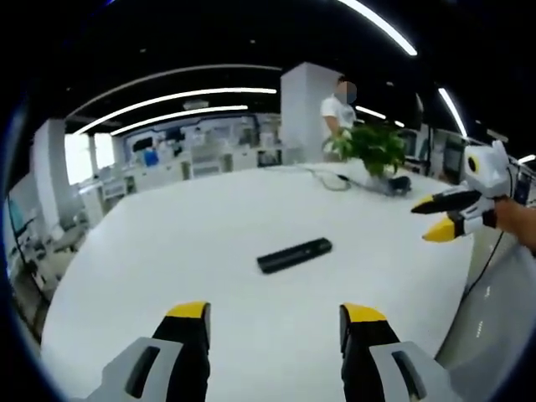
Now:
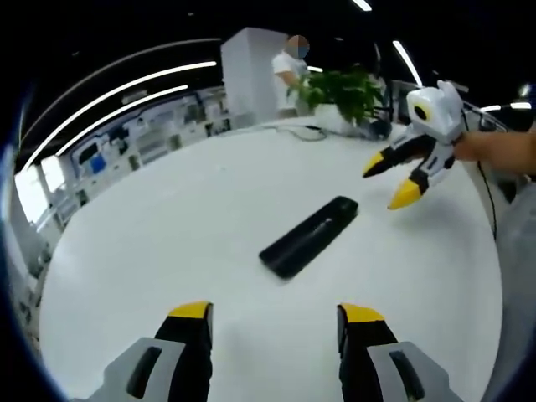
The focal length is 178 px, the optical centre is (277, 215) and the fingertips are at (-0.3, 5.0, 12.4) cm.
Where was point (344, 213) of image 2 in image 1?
[319, 250]
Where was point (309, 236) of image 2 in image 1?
[290, 257]
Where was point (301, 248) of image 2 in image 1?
[282, 263]
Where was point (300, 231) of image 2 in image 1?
[288, 252]
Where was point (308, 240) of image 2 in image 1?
[289, 260]
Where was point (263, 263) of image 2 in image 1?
[258, 265]
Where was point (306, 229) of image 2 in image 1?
[292, 251]
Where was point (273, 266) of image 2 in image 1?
[262, 266]
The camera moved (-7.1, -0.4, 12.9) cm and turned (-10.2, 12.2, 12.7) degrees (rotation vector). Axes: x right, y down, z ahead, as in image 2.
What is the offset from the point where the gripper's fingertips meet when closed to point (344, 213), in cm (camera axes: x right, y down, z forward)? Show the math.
In image 1: (319, 250)
Lens distortion: small
Corrected for the turn = (319, 250) rotated by (10.2, -12.2, -12.7) degrees = (283, 212)
Shift in x = 283 − 344 = -61 px
Pixels from centre = 283 − 277 = 6 px
Depth = (focal length × move right − pixels from centre × move ahead) / shift = (178 × (-7.1) − 6 × 12.9) / (-61) = (-1263.8 − 77.4) / (-61) = -1341.2 / (-61) = 22.0 cm
Right of the camera ≈ 8.7 cm
Down from the camera ≈ -0.3 cm
From the fingertips = (right, down, depth) − fingertips = (8.7, -0.3, 22.0) − (-0.3, 5.0, 12.4) = (9.0, -5.3, 9.6) cm
Between the fingers? no
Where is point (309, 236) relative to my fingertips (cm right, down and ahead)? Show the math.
In image 1: (290, 257)
Lens distortion: small
Corrected for the turn = (290, 257) rotated by (10.2, -12.2, -12.7) degrees = (258, 225)
Shift in x = 258 − 309 = -51 px
Pixels from centre = 258 − 277 = -19 px
Depth = (focal length × move right − pixels from centre × move ahead) / shift = (178 × (-7.1) − (-19) × 12.9) / (-51) = (-1263.8 − (-245.1)) / (-51) = -1018.7 / (-51) = 20.0 cm
Right of the camera = (x − centre x) × depth / focal length = (309 − 277) × 20.0 / 178 = 3.6 cm
Down from the camera = (y − centre y) × depth / focal length = (236 − 215) × 20.0 / 178 = 2.4 cm
From the fingertips = (right, down, depth) − fingertips = (3.6, 2.4, 20.0) − (-0.3, 5.0, 12.4) = (3.9, -2.6, 7.6) cm
Between the fingers? no
